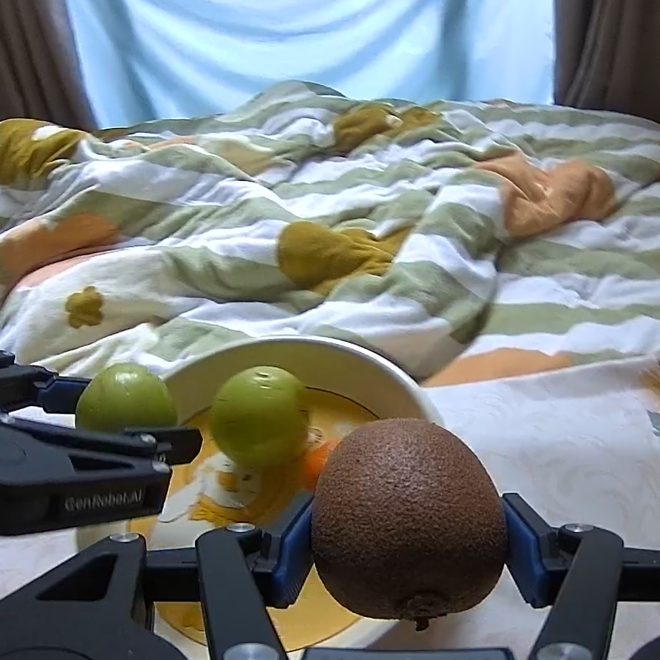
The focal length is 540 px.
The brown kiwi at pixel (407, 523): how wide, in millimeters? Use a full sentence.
The width across the brown kiwi at pixel (407, 523) works out to 42 mm.

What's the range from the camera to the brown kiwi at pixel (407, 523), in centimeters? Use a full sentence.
The distance from the camera to the brown kiwi at pixel (407, 523) is 10.5 cm.

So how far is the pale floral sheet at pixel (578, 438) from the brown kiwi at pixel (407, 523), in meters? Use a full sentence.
The distance from the pale floral sheet at pixel (578, 438) to the brown kiwi at pixel (407, 523) is 0.206 m.

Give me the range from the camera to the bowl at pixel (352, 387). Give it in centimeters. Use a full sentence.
In camera coordinates, the bowl at pixel (352, 387) has a depth of 29.9 cm.

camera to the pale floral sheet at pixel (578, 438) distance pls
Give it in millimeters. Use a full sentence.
The pale floral sheet at pixel (578, 438) is at a depth of 287 mm.

